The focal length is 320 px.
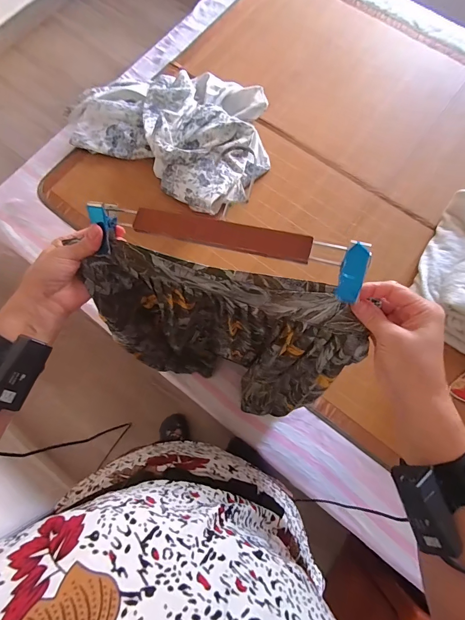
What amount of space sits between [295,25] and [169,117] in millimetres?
718

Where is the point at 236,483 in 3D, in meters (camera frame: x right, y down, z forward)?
(0.005, 0.207, 0.384)

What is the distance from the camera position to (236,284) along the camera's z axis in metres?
0.366

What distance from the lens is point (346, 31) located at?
1.250 metres

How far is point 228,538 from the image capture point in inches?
10.12

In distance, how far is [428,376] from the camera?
285 mm

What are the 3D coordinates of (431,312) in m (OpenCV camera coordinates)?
(0.186, 0.003, 0.302)

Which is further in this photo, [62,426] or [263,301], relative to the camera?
[62,426]

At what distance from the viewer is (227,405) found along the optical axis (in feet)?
3.112

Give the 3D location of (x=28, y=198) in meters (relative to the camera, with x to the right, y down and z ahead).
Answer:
(-0.679, -0.372, 1.075)

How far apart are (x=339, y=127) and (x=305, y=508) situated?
1.440 m

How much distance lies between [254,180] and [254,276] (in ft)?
2.820

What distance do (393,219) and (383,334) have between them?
0.936m

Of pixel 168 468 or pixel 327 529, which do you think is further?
pixel 327 529

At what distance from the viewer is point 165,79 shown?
116.3cm

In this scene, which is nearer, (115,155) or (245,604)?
(245,604)

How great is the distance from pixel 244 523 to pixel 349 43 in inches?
63.08

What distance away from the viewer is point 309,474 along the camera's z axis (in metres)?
0.877

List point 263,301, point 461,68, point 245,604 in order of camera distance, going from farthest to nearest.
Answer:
point 461,68
point 263,301
point 245,604

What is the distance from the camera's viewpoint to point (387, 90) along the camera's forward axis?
119.7 centimetres

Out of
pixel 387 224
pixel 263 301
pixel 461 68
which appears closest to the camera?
pixel 263 301

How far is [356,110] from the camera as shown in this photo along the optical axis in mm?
1166

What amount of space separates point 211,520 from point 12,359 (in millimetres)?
239
